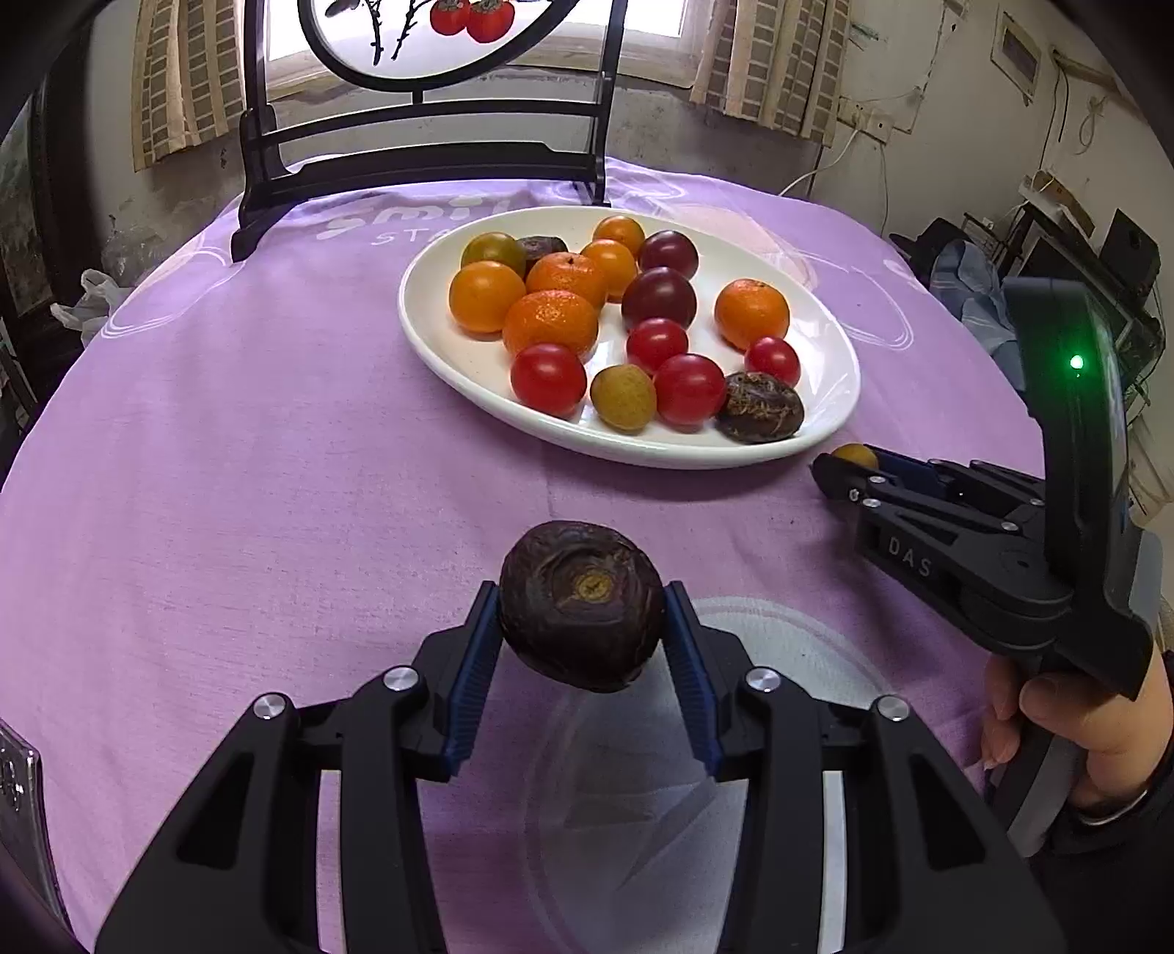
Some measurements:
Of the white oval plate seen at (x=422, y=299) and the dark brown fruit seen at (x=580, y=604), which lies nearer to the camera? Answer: the dark brown fruit
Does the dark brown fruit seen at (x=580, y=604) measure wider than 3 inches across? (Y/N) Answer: N
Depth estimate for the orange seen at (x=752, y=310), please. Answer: 22.2 centimetres
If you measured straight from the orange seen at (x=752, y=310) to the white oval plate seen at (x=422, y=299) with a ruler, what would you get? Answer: 17.6 centimetres
